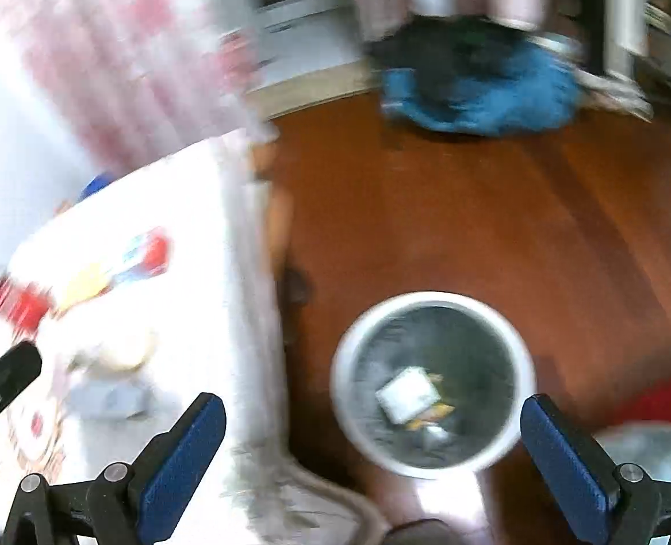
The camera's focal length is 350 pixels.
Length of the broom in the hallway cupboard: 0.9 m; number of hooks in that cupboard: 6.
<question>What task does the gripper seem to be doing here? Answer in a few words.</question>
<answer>Putting items in a bin</answer>
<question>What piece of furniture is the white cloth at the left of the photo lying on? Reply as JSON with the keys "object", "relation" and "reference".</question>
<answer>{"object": "white cloth", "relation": "on", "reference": "table"}</answer>
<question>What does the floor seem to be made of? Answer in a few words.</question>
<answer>Reddish-brown wood</answer>
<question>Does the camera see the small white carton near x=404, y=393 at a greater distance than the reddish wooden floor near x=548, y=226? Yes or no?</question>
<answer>No</answer>
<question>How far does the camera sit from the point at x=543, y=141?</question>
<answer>92.3 cm or so.</answer>
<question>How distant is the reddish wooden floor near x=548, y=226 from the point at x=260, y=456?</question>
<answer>Close to 82.4 cm.</answer>
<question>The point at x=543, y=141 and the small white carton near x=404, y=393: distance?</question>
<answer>My estimate is 89.7 cm.</answer>
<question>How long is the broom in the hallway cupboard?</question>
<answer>The broom in the hallway cupboard is 0.9 m long.</answer>
